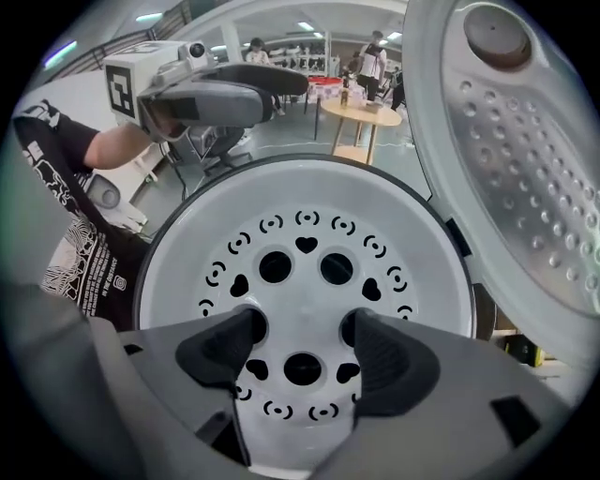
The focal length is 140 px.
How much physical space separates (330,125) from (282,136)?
36.42 inches

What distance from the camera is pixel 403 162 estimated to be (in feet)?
5.38

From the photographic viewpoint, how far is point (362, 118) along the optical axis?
0.67 meters

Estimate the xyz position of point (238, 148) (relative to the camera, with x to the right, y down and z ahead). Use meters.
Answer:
(-1.032, -1.522, 1.905)

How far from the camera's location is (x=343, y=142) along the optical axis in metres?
1.82

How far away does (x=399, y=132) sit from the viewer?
2.06m

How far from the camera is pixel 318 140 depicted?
6.111 feet

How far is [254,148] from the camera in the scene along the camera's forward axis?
1851 mm

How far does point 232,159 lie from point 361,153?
1581 millimetres

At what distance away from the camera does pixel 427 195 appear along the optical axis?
54.11 inches

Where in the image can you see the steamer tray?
(309, 272)

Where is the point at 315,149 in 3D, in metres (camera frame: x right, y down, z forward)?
(0.171, -1.315, 1.764)

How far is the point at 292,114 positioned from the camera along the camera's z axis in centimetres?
241.8
